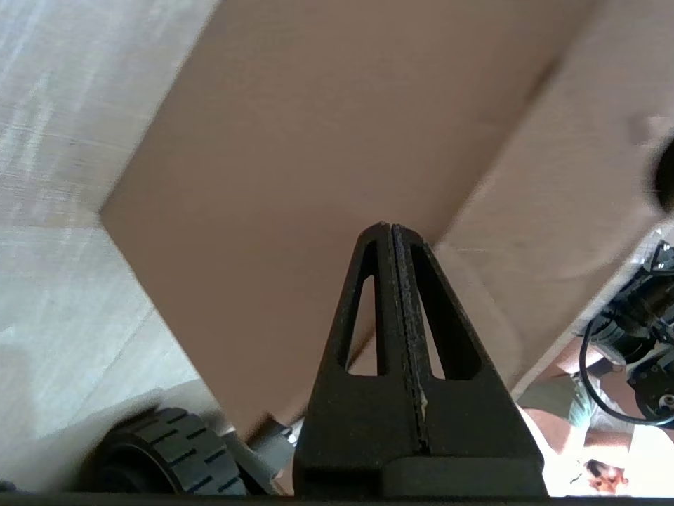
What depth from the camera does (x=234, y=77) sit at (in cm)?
18.1

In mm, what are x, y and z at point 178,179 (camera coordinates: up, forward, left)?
(31, 197, 67)

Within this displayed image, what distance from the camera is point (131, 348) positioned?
1.106 ft

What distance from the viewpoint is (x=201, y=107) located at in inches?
7.46

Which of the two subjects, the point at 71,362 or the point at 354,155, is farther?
the point at 71,362

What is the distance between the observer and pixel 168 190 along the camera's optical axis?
0.656 feet

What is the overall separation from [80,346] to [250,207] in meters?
0.193

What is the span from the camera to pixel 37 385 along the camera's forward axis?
29.7 cm

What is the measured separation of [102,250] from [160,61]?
0.111 metres

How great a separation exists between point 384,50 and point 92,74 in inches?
4.28

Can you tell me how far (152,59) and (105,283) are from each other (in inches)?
5.54

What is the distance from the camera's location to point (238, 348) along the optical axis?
18.1 centimetres

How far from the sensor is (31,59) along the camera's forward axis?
15.6 centimetres

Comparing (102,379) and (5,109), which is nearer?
(5,109)

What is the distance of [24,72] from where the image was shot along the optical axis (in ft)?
0.517

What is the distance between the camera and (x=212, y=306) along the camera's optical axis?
0.190 meters

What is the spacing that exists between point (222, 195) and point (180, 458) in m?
0.273

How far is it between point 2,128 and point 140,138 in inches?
2.09

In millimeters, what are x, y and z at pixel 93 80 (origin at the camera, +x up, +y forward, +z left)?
(65, 176, 92)

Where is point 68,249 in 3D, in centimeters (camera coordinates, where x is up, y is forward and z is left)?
(0.2, 23.2, 13.4)

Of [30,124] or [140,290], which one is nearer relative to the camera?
[30,124]
